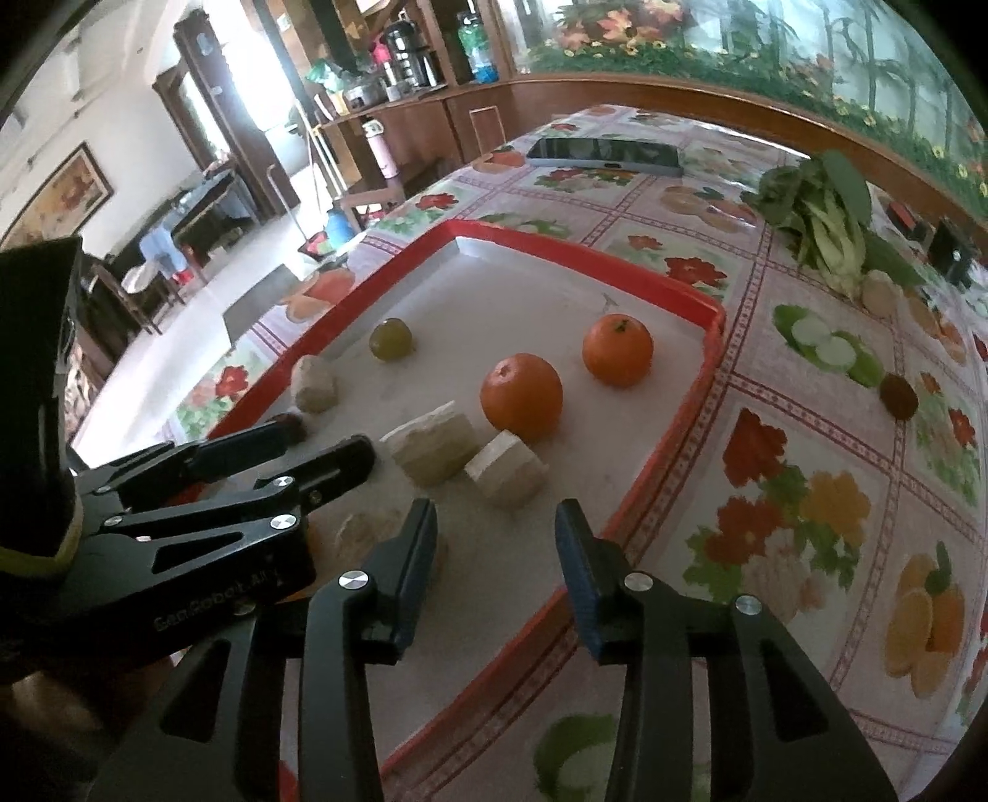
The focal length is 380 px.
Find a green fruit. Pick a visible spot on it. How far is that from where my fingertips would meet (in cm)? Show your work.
Where the fingertips would meet: pixel (494, 516), depth ≈ 12.9 cm
Green fruit: pixel (391, 338), depth ≈ 20.8 cm
Forward = object depth − fingertip depth = 20.8 − 12.9 = 7.9 cm
Right of the fingertips ≈ -5.8 cm
Down from the fingertips ≈ -7.8 cm
Straight-line distance = √(forward² + right² + down²) = √(7.9² + (-5.8)² + (-7.8)²) = 12.5 cm
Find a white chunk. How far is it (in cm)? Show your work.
Position in the image: (507, 469)
Edge pixels: (483, 495), (531, 449)
Apparent span = √((531 − 483)² + (495 − 449)²) = 66 px
Physical span ≈ 2.5 cm
Depth = focal length × physical span ÷ apparent span = 380 × 2.5 ÷ 66 = 14.4 cm
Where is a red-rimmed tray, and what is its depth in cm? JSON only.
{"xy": [556, 247], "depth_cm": 20.7}
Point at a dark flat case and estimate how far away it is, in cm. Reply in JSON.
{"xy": [606, 155], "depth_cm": 31.1}
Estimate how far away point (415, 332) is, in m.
0.23
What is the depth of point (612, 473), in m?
0.15
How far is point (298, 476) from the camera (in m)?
0.12
